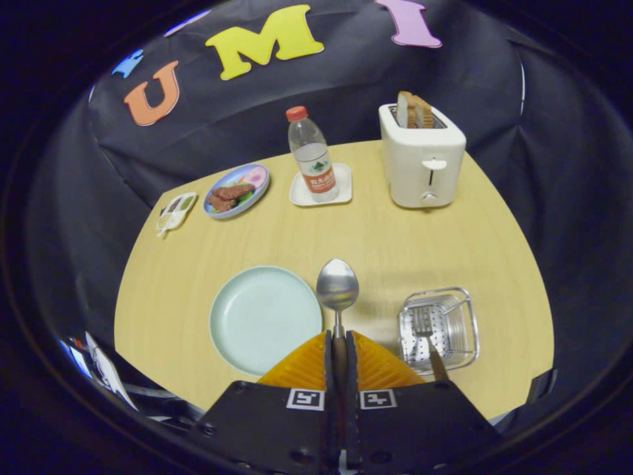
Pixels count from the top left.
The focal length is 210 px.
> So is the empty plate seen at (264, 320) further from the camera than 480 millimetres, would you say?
no
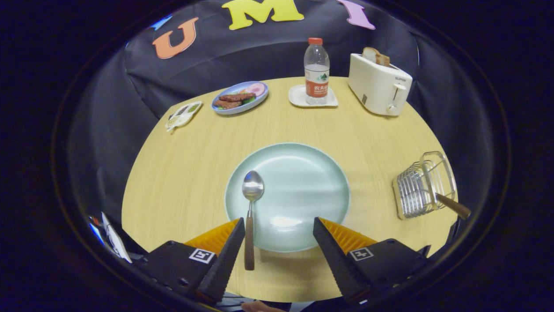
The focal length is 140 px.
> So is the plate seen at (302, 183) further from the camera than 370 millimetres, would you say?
no
